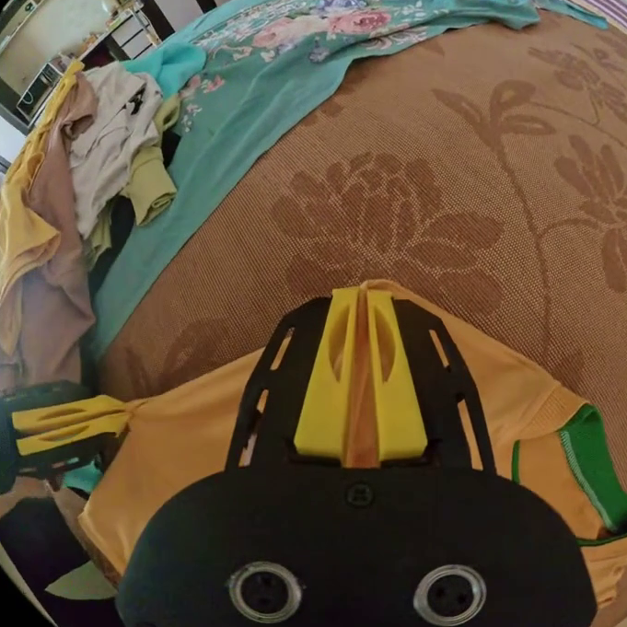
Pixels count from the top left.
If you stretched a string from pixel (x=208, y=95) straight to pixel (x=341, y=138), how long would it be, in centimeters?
About 30.1 cm.

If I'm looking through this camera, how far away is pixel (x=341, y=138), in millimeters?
About 245 mm.

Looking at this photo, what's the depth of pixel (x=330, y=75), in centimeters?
About 26.1 cm.

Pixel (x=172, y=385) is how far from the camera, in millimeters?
About 262 mm.

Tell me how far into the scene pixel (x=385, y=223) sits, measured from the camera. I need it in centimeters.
About 21.8 cm.

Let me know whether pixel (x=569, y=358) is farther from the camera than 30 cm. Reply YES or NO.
NO.

